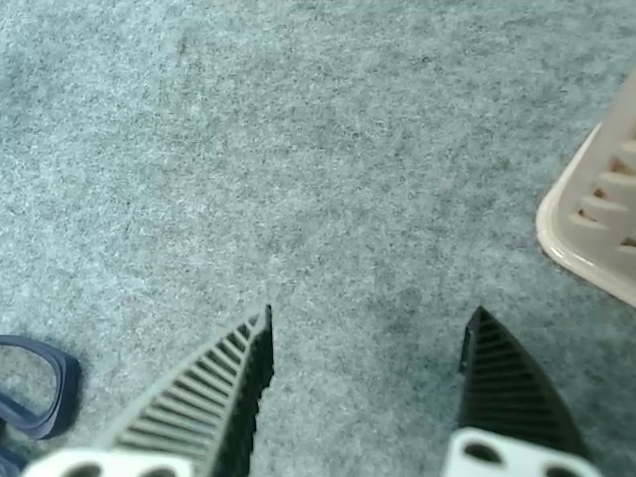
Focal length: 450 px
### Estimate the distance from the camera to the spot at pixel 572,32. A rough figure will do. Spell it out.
Nineteen centimetres.

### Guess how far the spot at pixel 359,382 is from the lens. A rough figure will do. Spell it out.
Seventeen centimetres.

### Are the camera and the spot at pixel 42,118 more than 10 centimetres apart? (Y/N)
Y.

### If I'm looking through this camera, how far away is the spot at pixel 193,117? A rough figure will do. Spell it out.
Twenty centimetres.

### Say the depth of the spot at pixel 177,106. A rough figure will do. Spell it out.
Twenty centimetres.

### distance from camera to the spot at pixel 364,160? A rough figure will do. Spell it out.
Nineteen centimetres.

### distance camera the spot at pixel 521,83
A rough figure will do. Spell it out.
Eighteen centimetres.

